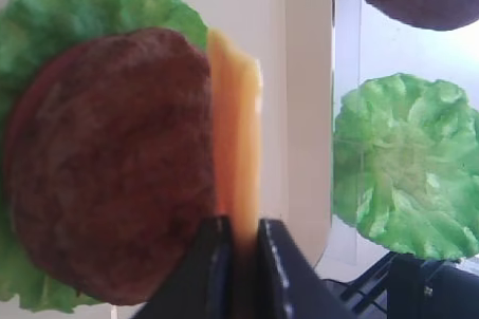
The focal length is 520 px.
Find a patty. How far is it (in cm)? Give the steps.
Pixel: (109, 175)
Edges: (104, 37), (114, 304)
Size in pixels = sqrt((114 - 104)**2 + (304 - 37)**2) = 267 px
True size ~ 8.5 cm
Depth = focal length * true size / size in pixels = 520 * 8.5 / 267 = 16.6 cm
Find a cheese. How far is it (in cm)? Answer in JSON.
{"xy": [245, 148], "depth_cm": 10.2}
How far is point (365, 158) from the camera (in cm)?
32.5
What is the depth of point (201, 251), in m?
0.098
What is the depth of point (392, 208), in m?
0.329
